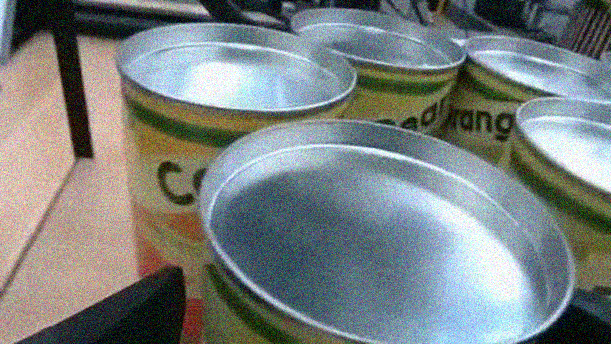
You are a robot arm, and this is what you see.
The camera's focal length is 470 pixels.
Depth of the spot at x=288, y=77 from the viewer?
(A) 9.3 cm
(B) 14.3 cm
B
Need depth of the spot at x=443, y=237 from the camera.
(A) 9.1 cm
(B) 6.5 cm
A
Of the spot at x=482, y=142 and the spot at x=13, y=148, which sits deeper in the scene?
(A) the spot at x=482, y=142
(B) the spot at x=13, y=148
B
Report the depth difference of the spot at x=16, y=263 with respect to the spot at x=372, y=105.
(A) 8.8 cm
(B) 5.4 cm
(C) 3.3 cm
A
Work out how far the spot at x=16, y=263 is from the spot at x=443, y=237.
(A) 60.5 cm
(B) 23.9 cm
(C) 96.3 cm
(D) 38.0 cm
B
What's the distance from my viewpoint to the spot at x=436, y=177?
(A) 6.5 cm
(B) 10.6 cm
B
